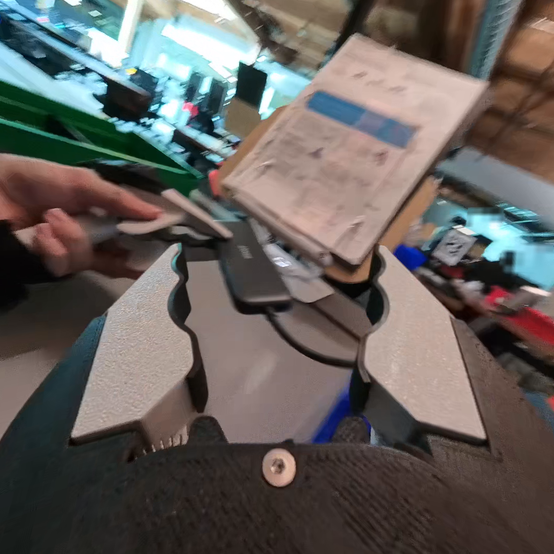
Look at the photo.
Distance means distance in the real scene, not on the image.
Please estimate how far the spot at column 334, row 364 lies from the spot at column 61, row 3. Roughly is fine.
Answer:
~7.1 m
I want to know how far the spot at column 474, row 9 is from the spot at column 185, row 300. Roughly is fine.
Answer:
Just about 4.0 m.
How much distance lies between the spot at column 409, row 426 and the spot at column 95, row 37, point to point? Roughly is fine.
Answer:
The distance is about 6.9 m.
Quick one: the spot at column 185, row 300 or the spot at column 61, row 3, which is farther out from the camera?
Answer:
It would be the spot at column 61, row 3.
The spot at column 334, row 364 — depth? Roughly is fine.
Answer:
It's 0.2 m away.
Depth of the spot at column 95, row 37 from the viewer? Roughly is fine.
Answer:
About 4.7 m.
Depth to the spot at column 474, row 9, please. Roughly is fine.
Answer:
The spot at column 474, row 9 sits about 2.6 m away.
